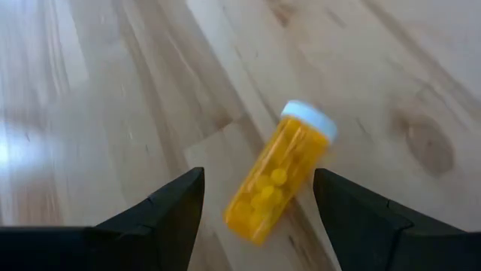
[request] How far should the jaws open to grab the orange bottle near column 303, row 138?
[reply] about 2.3 centimeters
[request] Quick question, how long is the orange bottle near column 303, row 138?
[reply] about 6.4 centimeters
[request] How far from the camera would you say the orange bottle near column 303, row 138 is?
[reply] about 10.4 centimeters
